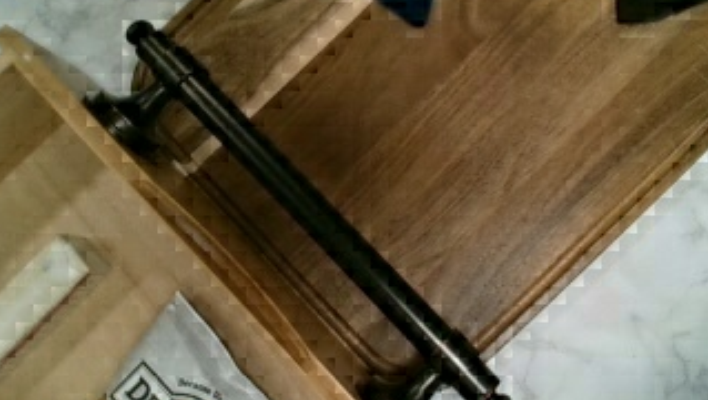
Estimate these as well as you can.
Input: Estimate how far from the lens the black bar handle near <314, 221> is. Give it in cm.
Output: Roughly 37.7 centimeters.
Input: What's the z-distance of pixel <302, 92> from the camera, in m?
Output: Pixel <302, 92> sits about 0.460 meters away.
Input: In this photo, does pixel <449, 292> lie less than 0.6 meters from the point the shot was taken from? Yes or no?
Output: Yes.
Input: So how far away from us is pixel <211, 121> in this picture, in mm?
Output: The depth is 390 millimeters.
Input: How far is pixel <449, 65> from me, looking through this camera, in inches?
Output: Looks like 17.8 inches.
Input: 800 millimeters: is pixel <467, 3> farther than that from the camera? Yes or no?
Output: No.
